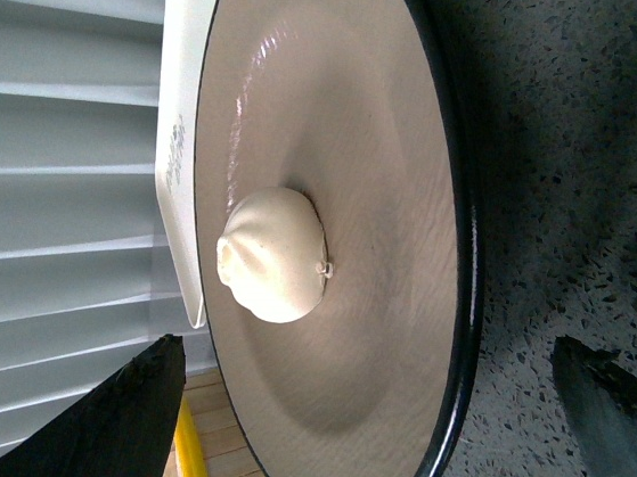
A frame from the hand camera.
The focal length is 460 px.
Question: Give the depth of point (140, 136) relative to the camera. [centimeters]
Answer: 66.8 centimeters

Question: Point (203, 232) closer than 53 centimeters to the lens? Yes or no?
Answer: yes

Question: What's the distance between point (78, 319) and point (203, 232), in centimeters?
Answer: 74.2 centimeters

